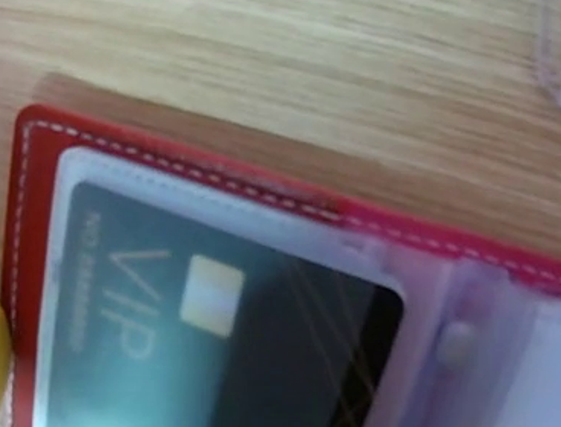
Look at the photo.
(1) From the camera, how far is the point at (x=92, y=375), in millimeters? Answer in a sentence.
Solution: The estimated depth of the point at (x=92, y=375) from the camera is 108 mm.
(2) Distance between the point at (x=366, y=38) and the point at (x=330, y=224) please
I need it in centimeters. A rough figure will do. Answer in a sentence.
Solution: The actual distance between the point at (x=366, y=38) and the point at (x=330, y=224) is close to 3 cm.
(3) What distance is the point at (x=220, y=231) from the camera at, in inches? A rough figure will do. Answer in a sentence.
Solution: The point at (x=220, y=231) lies at roughly 4 in from the camera.
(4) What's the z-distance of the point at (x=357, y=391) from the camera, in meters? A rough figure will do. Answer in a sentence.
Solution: From where the picture was taken, the point at (x=357, y=391) is about 0.09 m away.
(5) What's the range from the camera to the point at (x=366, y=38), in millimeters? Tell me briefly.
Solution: The depth of the point at (x=366, y=38) is 89 mm.
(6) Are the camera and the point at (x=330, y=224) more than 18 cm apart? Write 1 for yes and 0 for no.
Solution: 0
